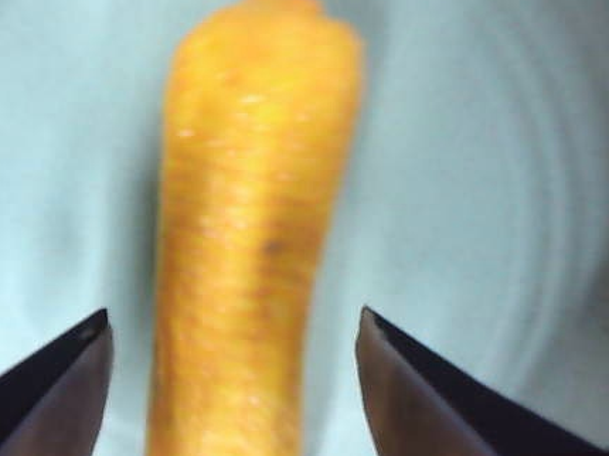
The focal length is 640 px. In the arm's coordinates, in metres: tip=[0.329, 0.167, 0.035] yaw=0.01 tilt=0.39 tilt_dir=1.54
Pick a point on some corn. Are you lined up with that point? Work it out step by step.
Corn: at (245, 275)
Going straight down, the gripper lands at: (235, 325)
Error right in the picture ≈ 0.002 m
Error up in the picture ≈ 0.012 m
Picture right, in the arm's axes = (cos(yaw), sin(yaw)) = (cos(0.01), sin(0.01)) = (1.000, 0.010)
Picture up, in the arm's axes = (-sin(yaw), cos(yaw)) = (-0.010, 1.000)
Move = error right × picture right + error up × picture up = 0.002 × (1.000, 0.010) + 0.012 × (-0.010, 1.000) = (0.002, 0.012) m
Target = tip + move = (0.329, 0.167) + (0.002, 0.012) = (0.331, 0.179) m
Length of the move = √(0.002² + 0.012²) = 0.012 m
Lined up (within 0.02 m)? 0.012 < 0.02, so yes
